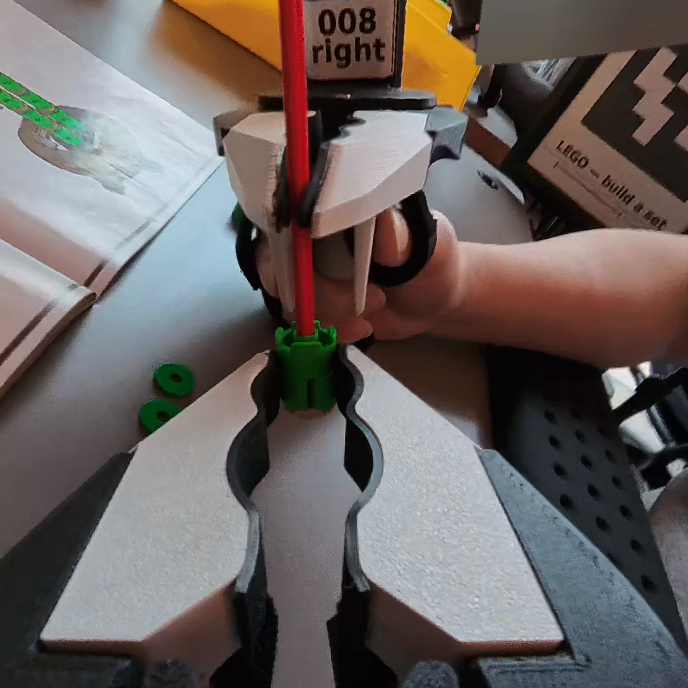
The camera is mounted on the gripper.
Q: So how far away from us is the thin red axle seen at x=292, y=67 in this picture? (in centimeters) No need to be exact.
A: About 11 centimeters.
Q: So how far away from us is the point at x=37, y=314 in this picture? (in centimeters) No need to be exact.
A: About 17 centimeters.
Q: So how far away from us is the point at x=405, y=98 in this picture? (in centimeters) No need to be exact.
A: About 21 centimeters.
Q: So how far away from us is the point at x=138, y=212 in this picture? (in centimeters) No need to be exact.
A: About 25 centimeters.
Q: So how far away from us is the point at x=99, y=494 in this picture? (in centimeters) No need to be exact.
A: About 8 centimeters.
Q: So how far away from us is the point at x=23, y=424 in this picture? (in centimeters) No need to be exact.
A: About 15 centimeters.
